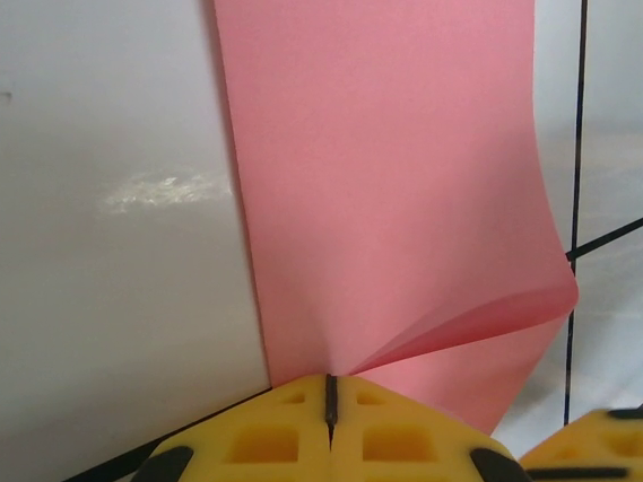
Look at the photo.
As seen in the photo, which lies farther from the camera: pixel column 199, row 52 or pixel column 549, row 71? pixel column 549, row 71
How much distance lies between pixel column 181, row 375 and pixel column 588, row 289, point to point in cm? 15
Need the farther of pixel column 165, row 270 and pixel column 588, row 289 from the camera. pixel column 588, row 289
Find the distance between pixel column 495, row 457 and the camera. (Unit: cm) 6
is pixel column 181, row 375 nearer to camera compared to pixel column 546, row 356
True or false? true
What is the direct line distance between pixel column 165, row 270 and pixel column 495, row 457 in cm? 6
